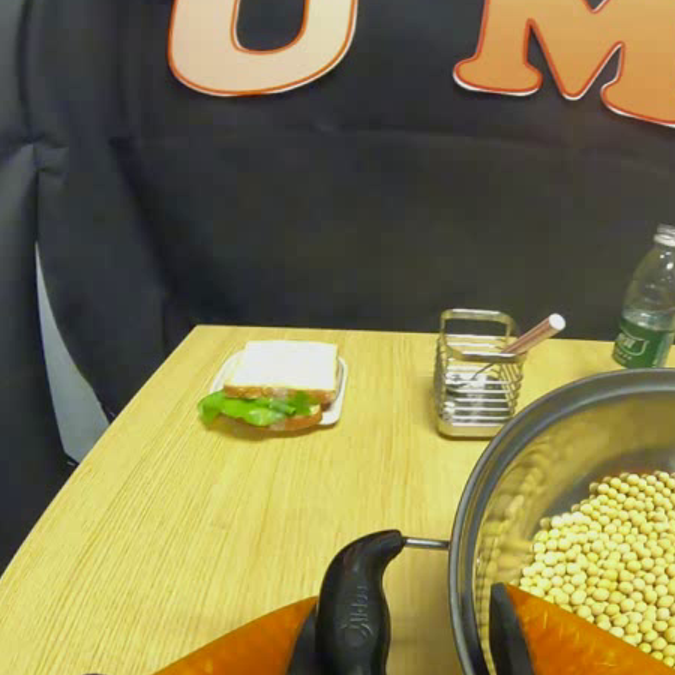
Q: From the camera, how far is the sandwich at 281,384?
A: 43.2 centimetres
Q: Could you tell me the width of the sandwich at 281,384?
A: 10.9 centimetres
